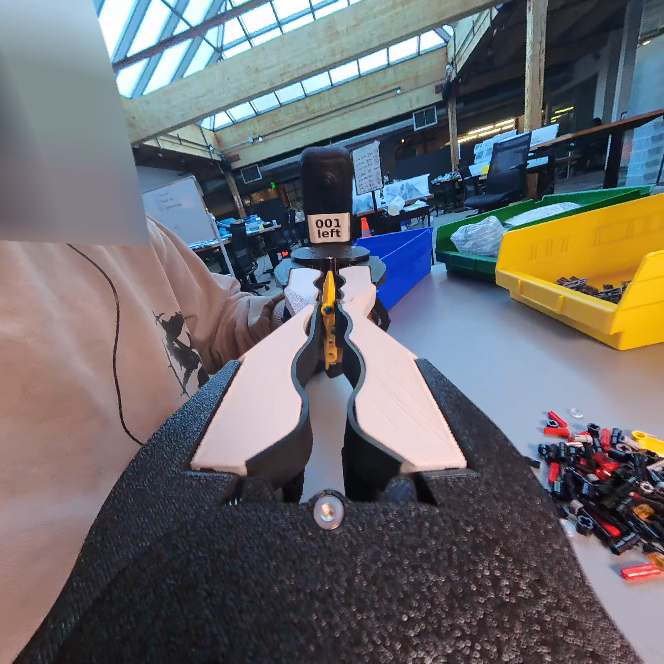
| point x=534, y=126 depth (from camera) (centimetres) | 429.8 |
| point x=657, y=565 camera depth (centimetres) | 13.9 |
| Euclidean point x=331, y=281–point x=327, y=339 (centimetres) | 3.2 |
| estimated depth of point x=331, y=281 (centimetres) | 15.1 |
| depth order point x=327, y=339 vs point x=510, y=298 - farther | point x=510, y=298 |
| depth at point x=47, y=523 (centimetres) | 15.5 |
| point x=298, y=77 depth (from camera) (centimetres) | 449.4 |
